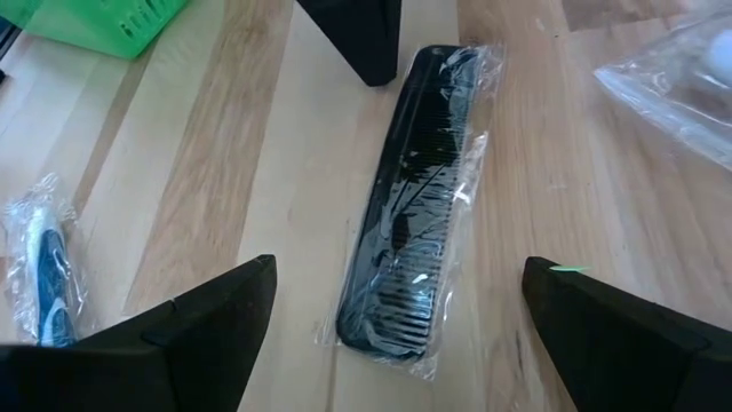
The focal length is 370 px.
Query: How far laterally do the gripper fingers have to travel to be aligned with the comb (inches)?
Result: 0.3 inches right
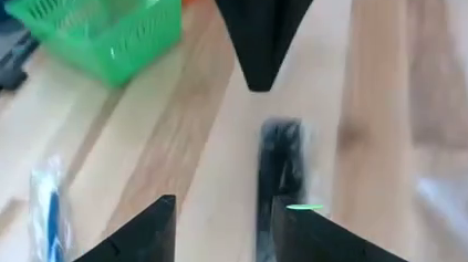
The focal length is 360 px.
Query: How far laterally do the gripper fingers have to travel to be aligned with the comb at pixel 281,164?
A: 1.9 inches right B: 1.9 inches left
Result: A
